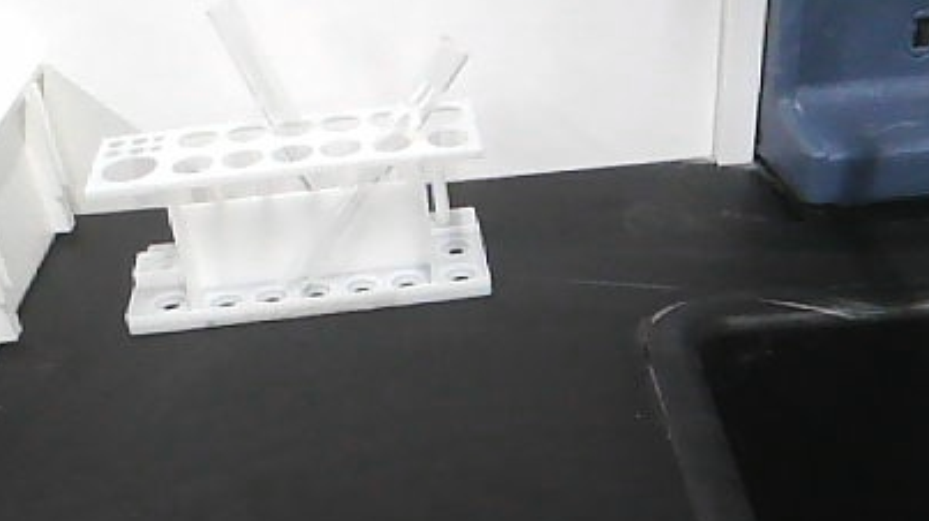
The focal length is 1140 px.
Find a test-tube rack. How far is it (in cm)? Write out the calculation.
Location: (300, 217)
Endpoints: (278, 124), (298, 315)
Apparent size = sqrt((298 - 278)^2 + (315 - 124)^2) = 192 px
Actual size: about 11.0 cm
Depth = focal length * actual size / apparent size = 1140 * 11.0 / 192 = 65.3 cm
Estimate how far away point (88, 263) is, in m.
0.754
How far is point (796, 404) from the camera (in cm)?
65.2
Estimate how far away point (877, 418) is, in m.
0.657
